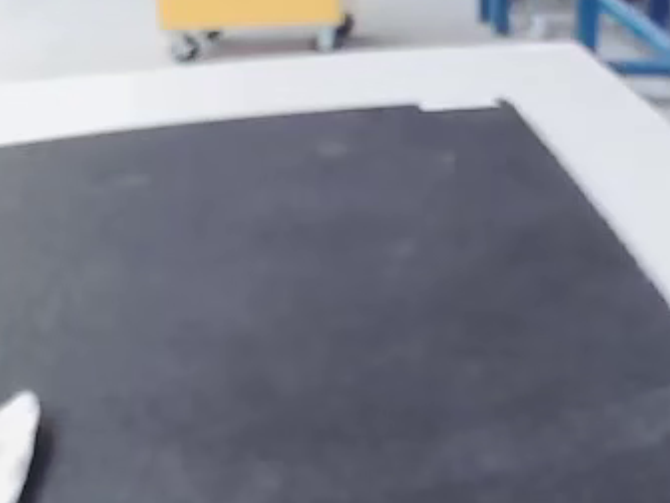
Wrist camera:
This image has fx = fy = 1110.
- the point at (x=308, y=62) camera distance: 109 cm
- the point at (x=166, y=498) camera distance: 44 cm
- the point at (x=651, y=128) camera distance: 87 cm
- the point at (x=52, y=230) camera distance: 70 cm
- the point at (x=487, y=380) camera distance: 51 cm
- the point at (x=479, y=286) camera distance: 60 cm
